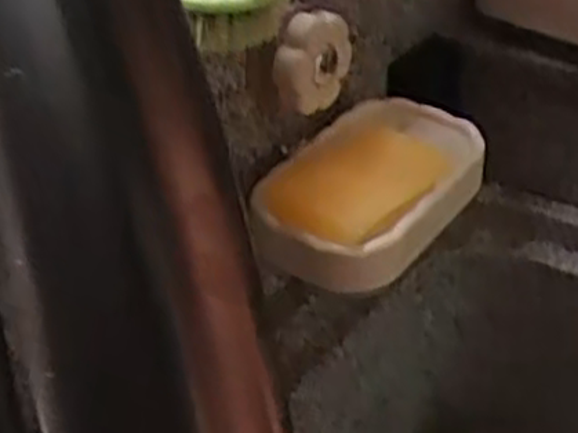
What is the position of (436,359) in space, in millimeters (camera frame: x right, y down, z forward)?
(110, 106, 732)

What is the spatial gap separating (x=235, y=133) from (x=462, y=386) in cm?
31.7

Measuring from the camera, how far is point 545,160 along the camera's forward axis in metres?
0.681

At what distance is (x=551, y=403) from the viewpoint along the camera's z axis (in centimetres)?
71.7

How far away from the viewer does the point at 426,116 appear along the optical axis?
1.858ft

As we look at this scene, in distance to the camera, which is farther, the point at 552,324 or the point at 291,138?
the point at 552,324

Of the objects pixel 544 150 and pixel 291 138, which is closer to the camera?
pixel 291 138

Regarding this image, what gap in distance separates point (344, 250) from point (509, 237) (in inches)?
9.64

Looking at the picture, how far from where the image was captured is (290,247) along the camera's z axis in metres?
0.490

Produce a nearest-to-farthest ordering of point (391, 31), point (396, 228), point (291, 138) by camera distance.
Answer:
point (396, 228)
point (291, 138)
point (391, 31)

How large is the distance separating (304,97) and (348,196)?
0.059 metres

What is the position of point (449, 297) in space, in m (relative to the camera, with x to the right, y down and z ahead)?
(0.115, 0.058, 0.709)

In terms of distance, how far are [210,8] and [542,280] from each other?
349mm

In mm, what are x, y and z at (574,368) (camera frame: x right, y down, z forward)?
(204, 109, 699)

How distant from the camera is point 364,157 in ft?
1.728

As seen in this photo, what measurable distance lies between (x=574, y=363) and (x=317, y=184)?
0.967ft

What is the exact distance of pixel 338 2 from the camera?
56.7cm

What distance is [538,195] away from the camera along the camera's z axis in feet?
2.274

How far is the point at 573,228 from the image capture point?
0.673 m

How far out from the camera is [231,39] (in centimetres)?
44.6

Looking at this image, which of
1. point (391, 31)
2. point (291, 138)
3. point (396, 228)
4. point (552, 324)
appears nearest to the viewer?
point (396, 228)

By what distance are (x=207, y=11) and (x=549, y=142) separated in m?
0.319
